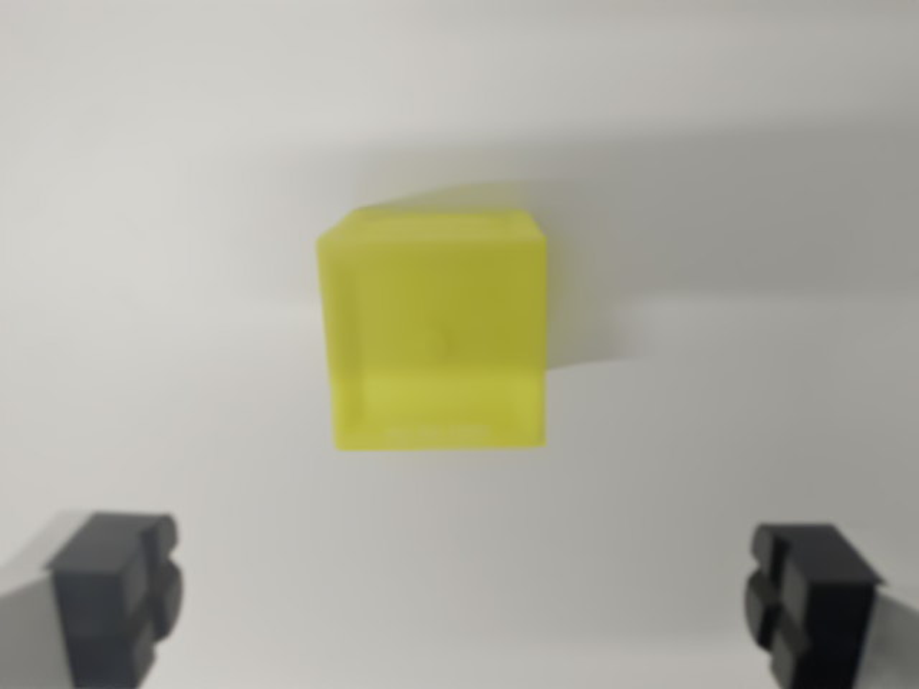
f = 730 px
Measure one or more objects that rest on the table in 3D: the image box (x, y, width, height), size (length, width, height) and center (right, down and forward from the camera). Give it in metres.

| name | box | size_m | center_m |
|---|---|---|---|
| yellow cube | [317, 208, 229, 241] | [0.055, 0.052, 0.054] | [-0.005, -0.008, 0.200] |

